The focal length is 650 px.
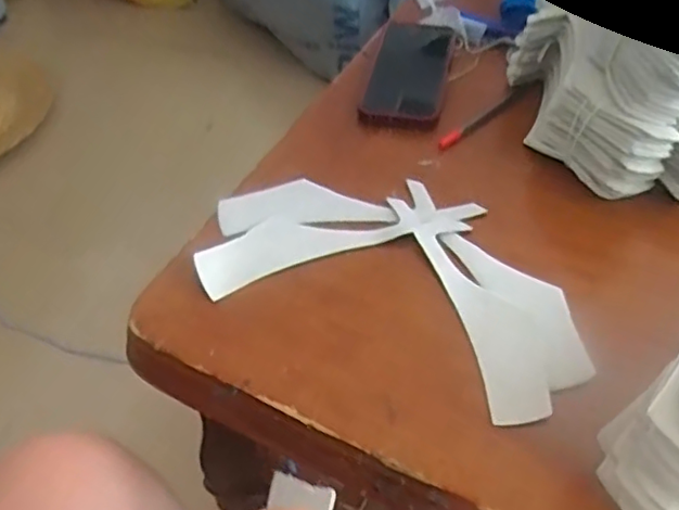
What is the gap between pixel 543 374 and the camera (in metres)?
0.445

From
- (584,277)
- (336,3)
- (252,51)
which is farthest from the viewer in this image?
(252,51)

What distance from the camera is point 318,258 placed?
51.9cm

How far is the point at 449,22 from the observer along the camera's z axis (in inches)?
28.50

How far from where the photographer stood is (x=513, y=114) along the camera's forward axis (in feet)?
2.080

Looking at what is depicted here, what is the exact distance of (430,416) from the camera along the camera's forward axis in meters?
0.432

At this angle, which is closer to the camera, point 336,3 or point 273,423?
point 273,423

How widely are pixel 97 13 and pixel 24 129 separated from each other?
0.458m

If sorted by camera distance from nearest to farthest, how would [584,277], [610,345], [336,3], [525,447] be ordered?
[525,447] < [610,345] < [584,277] < [336,3]

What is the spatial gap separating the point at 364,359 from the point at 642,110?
28.9 centimetres

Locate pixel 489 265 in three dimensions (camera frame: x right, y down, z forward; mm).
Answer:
(119, 8, 513)

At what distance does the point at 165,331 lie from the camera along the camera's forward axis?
1.570 feet

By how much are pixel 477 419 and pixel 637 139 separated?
0.830 feet

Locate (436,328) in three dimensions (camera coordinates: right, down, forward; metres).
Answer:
(0.071, 0.054, 0.475)

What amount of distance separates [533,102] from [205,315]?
15.08 inches

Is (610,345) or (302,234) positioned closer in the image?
(610,345)

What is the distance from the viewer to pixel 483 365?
45.4 cm

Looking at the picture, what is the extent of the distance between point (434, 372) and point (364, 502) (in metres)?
0.099

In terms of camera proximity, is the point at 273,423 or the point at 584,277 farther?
the point at 584,277

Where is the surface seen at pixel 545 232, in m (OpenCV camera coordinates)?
(0.175, -0.019, 0.552)

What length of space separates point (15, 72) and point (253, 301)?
1315 millimetres

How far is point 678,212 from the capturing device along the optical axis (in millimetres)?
559

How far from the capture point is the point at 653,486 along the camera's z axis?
343mm
